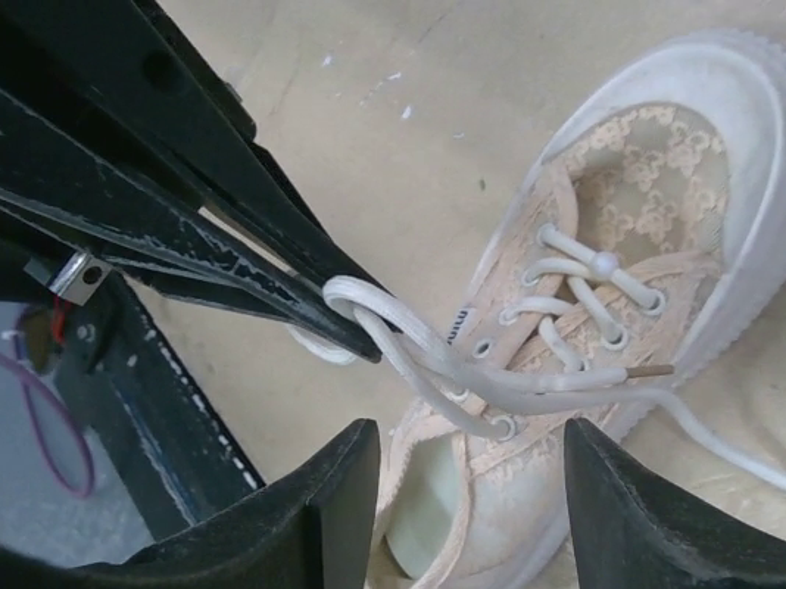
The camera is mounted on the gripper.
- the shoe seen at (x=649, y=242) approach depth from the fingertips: 8.9 centimetres
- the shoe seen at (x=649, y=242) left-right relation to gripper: right
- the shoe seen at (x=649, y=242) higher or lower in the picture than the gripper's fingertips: higher
